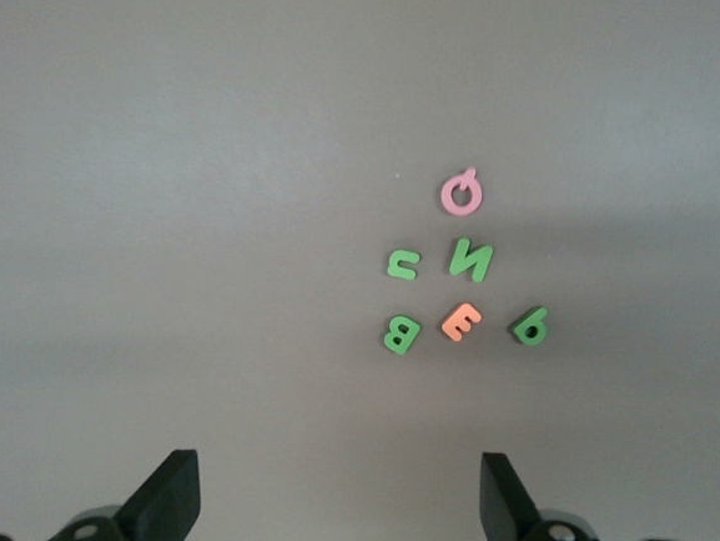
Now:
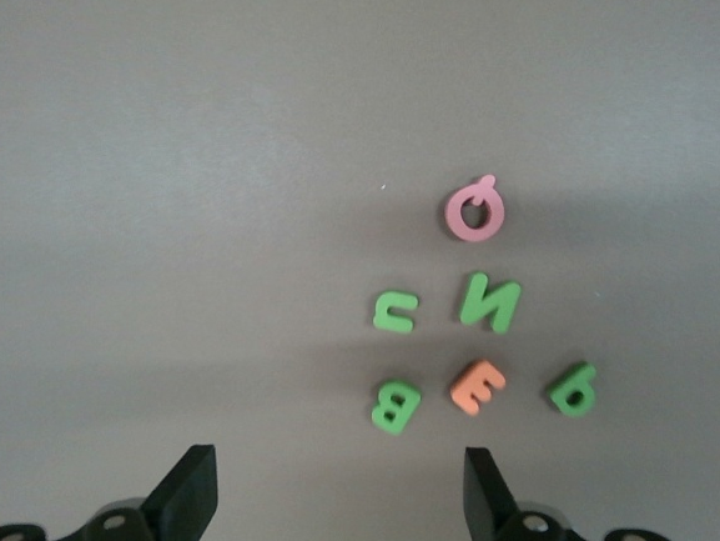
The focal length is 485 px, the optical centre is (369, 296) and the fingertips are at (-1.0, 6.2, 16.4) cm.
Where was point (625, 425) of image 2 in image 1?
[569, 354]
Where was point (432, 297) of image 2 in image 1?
[430, 255]
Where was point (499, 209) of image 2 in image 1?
[478, 193]
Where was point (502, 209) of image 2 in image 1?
[480, 193]
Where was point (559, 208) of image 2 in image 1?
[523, 193]
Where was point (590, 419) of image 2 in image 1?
[543, 348]
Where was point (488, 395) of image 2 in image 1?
[468, 328]
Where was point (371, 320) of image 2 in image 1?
[385, 270]
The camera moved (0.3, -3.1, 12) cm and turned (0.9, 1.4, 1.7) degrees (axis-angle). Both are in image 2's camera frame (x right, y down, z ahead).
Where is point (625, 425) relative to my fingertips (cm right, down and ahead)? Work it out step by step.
Same point in image 1: (569, 354)
Lens distortion: small
Corrected for the turn = (569, 354) rotated by (-0.9, -1.4, -1.7) degrees = (557, 355)
Shift in y = 355 - 425 = -70 px
Pixels from centre = 355 - 296 = 59 px
Depth = (focal length * move down - pixels from centre * move ahead) / shift = (485 * (-3.1) - 59 * 12) / (-70) = (-1503.5 - 708) / (-70) = -2211.5 / (-70) = 31.6 cm
Right of the camera: about 16.9 cm
Down from the camera: about 8.5 cm
Offset = (right, down, depth) - fingertips = (16.9, 8.5, 31.6) - (-1.0, 6.2, 16.4) = (17.9, 2.3, 15.2) cm
Between the fingers? no
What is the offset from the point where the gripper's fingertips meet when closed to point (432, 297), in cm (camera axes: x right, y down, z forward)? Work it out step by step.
Same point in image 1: (430, 255)
Lens distortion: small
Corrected for the turn = (430, 255) rotated by (-0.9, -1.4, -1.7) degrees = (417, 261)
Shift in y = 261 - 297 = -36 px
Pixels from centre = 261 - 296 = -35 px
Depth = (focal length * move down - pixels from centre * move ahead) / shift = (485 * (-3.1) - (-35) * 12) / (-36) = (-1503.5 - (-420)) / (-36) = -1083.5 / (-36) = 30.1 cm
Right of the camera = (x - centre x) * depth / focal length = (432 - 369) * 30.1 / 485 = 3.9 cm
Down from the camera = (y - centre y) * depth / focal length = (297 - 296) * 30.1 / 485 = 0.1 cm
Offset = (right, down, depth) - fingertips = (3.9, 0.1, 30.1) - (-1.0, 6.2, 16.4) = (4.9, -6.1, 13.7) cm
Between the fingers? no
